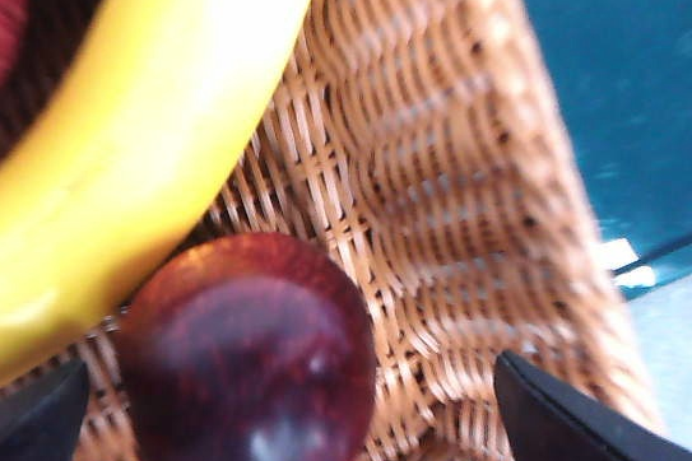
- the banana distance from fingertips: 6 cm
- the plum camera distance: 11 cm
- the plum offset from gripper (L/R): left: 1 cm
